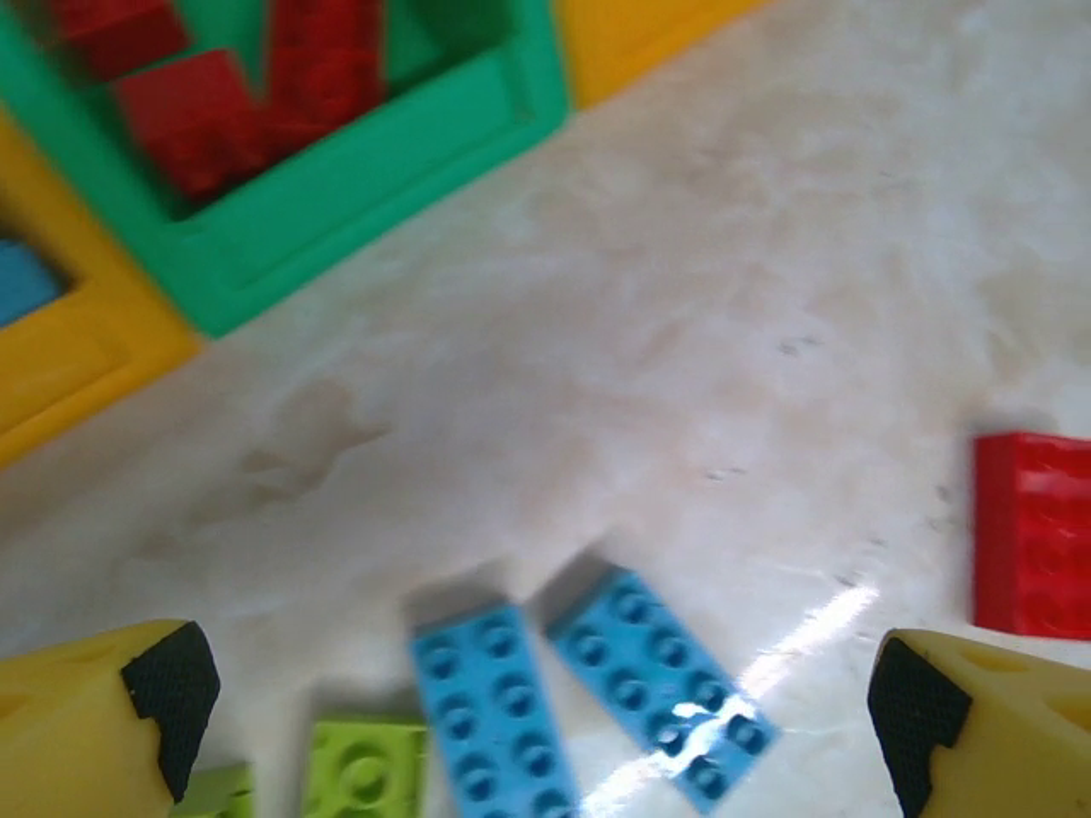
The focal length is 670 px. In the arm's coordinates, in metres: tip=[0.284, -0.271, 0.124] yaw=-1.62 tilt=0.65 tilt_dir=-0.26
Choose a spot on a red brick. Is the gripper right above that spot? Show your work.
Red brick: pixel (1032, 532)
Spot straight below the gripper: (479, 594)
Offset right in the image ≈ 0.170 m
Offset up in the image ≈ 0.019 m
Image right, in the arm's axes = (cos(yaw), sin(yaw)) = (cos(-1.62), sin(-1.62)) = (-0.049, -0.999)
Image up, in the arm's axes = (-sin(yaw), cos(yaw)) = (0.999, -0.049)
Move = offset right · image right + offset up · image up = 0.170 · (-0.049, -0.999) + 0.019 · (0.999, -0.049) = (0.011, -0.171) m
Target = tip + move = (0.284, -0.271) + (0.011, -0.171) = (0.295, -0.442) m
Length of the move = √(0.011² + (-0.171)²) = 0.171 m
Lined up (within 0.02 m)? 0.171 ≥ 0.02, so no
